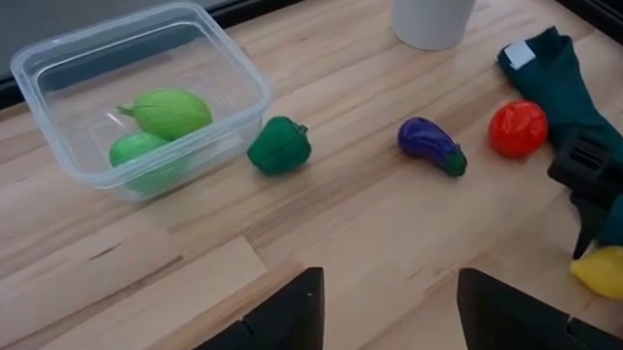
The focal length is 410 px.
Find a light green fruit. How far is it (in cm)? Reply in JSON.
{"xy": [170, 113], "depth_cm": 35.4}
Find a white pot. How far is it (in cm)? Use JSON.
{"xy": [432, 13], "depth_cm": 45.6}
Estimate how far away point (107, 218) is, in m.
0.348
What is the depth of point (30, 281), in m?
0.316
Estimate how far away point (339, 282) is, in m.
0.338
